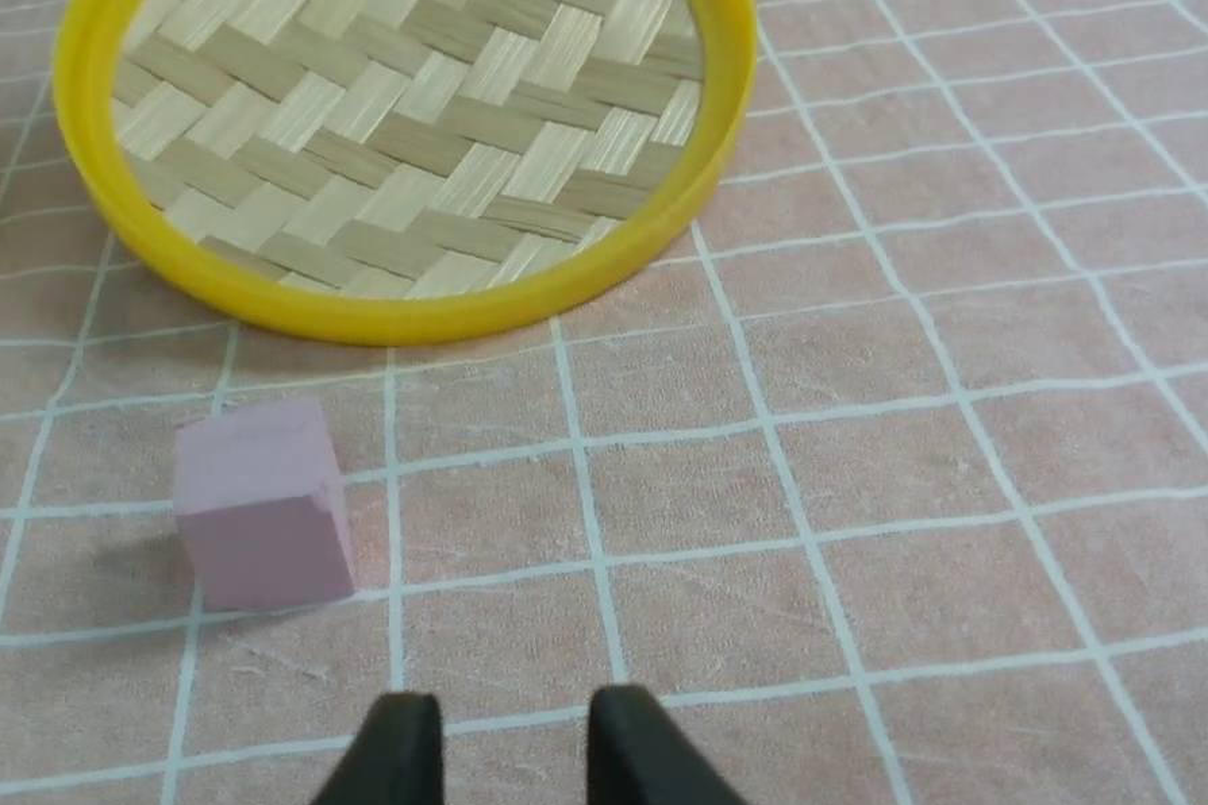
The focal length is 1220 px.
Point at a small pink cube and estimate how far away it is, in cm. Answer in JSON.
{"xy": [261, 508], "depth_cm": 26.3}
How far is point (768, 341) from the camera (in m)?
0.330
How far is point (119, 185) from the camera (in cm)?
37.9
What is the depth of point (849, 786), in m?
0.231
